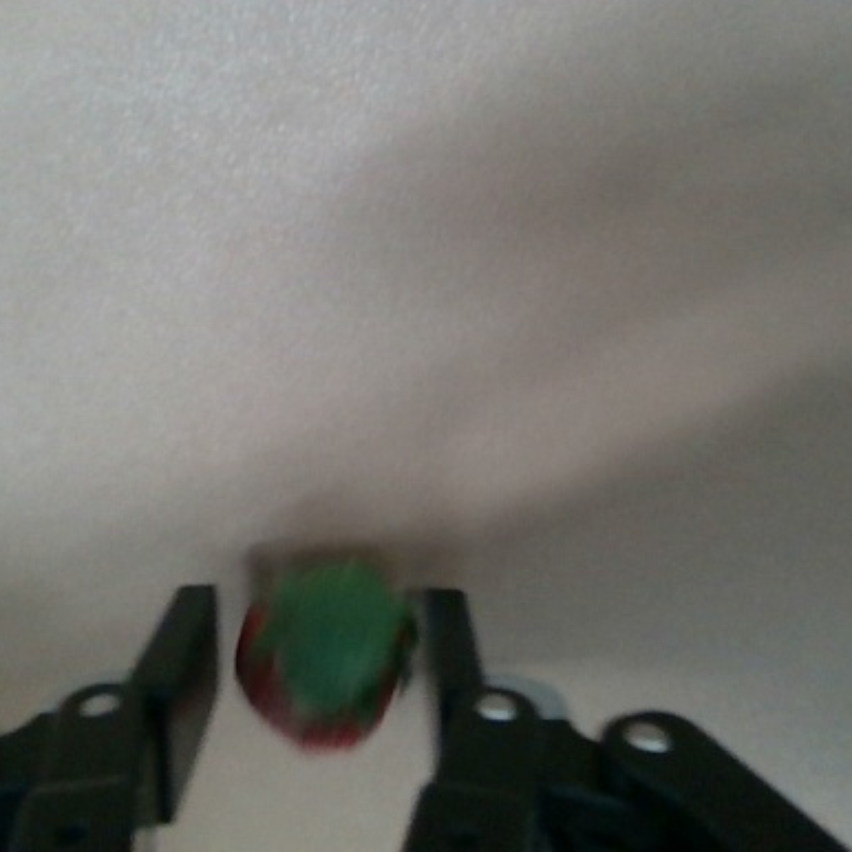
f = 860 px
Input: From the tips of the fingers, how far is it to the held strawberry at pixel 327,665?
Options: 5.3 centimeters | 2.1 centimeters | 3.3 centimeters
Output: 2.1 centimeters
